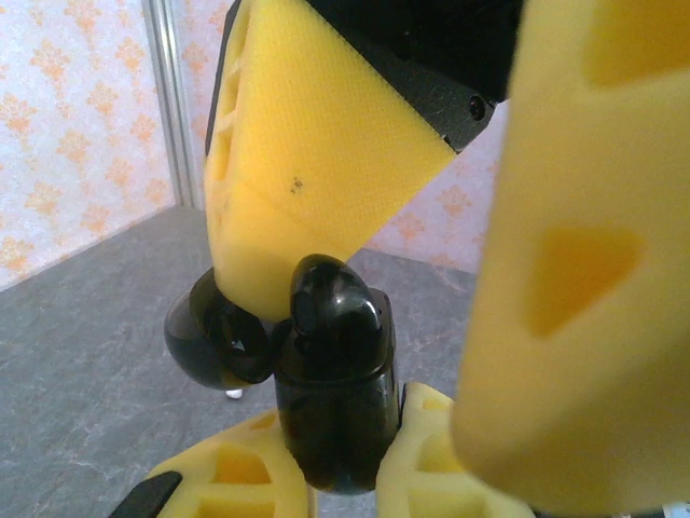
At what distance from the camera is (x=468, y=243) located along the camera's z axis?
2.377ft

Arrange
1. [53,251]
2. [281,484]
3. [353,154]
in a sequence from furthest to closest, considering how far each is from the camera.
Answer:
[53,251] → [353,154] → [281,484]

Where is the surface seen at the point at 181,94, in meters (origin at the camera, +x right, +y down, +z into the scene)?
(-0.302, -0.316, 0.804)

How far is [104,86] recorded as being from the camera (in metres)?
0.696

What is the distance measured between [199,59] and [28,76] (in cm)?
27.6

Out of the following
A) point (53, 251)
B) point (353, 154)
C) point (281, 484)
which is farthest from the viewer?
point (53, 251)

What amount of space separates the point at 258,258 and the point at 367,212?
0.084ft

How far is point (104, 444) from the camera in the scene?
1.294 feet

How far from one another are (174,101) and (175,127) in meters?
0.049

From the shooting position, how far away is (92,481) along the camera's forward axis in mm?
363

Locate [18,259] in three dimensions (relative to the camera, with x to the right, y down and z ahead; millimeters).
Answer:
(-478, -1, 625)

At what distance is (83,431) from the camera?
406 millimetres

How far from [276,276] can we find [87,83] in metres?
0.763

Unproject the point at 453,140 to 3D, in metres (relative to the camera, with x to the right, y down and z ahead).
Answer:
(0.027, -0.028, 0.101)

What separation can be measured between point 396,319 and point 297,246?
0.511 m

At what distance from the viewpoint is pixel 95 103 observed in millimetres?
688

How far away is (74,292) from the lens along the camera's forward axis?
60.0 centimetres

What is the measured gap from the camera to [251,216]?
7.4 centimetres

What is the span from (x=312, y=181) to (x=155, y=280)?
623 millimetres

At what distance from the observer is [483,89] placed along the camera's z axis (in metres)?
0.104

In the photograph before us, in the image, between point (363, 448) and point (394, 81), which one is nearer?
point (363, 448)

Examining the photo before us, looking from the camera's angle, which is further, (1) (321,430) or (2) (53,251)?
(2) (53,251)

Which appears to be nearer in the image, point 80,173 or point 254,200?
point 254,200
